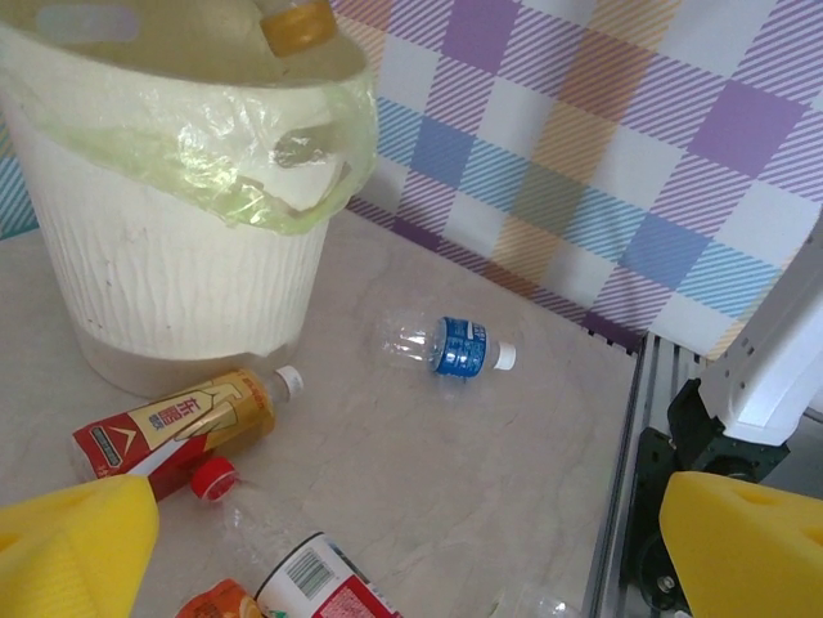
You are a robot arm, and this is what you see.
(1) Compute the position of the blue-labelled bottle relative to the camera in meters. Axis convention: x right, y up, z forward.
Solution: (0.055, -0.038, 0.538)
